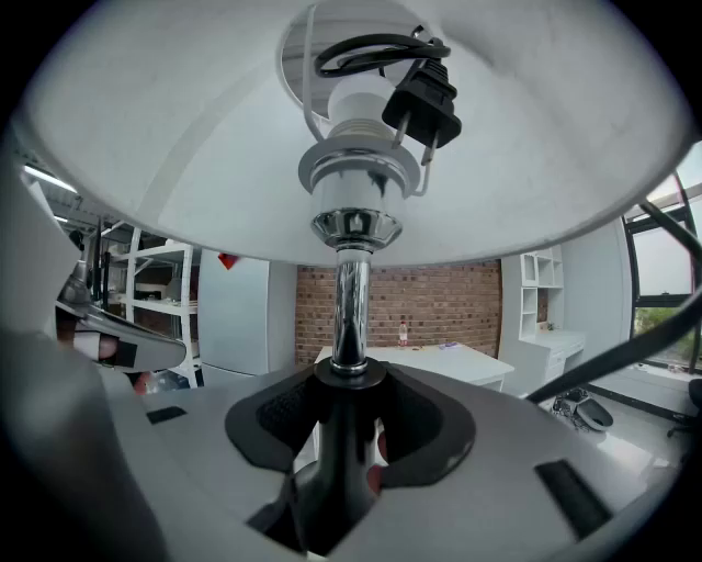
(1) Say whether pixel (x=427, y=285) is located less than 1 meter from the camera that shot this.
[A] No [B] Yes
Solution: A
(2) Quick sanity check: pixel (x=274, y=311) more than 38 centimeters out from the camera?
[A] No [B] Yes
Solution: B
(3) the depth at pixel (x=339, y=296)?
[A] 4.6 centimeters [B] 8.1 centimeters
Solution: B
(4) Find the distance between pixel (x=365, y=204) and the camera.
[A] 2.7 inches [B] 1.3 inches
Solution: A
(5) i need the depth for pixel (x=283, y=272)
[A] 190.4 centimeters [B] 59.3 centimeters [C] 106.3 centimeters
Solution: C
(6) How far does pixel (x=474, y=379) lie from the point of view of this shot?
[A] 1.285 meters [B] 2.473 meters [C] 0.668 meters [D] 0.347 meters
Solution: C
